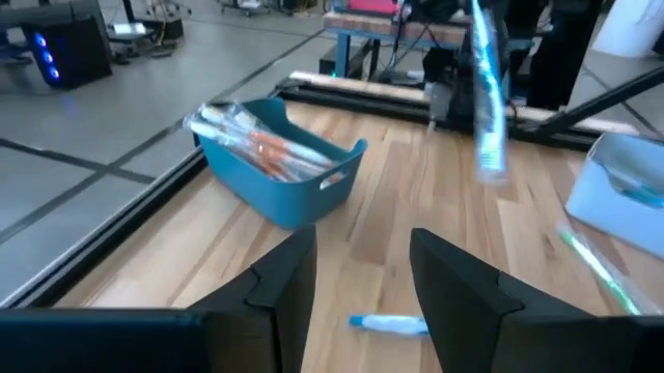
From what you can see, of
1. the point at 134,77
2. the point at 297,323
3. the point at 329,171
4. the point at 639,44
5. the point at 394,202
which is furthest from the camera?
the point at 639,44

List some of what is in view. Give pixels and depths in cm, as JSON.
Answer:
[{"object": "teal bin", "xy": [280, 171], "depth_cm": 40.7}]

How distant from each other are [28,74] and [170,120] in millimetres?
1692

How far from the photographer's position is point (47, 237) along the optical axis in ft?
4.813

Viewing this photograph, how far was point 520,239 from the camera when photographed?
0.403m

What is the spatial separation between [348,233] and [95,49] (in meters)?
3.538

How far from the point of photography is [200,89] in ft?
9.752

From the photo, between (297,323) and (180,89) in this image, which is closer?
(297,323)

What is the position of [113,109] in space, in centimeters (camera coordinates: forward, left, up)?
(253.7, 168.0, 60.9)

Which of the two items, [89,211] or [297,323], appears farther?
[89,211]

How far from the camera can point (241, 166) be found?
0.371m

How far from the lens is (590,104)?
557mm

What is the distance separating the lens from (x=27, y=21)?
2.509 m

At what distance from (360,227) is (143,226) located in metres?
0.249

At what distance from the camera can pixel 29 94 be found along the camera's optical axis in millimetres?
2651

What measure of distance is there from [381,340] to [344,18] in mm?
1569

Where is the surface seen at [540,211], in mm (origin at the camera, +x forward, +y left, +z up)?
(449, -277, -31)

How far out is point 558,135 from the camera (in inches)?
23.94
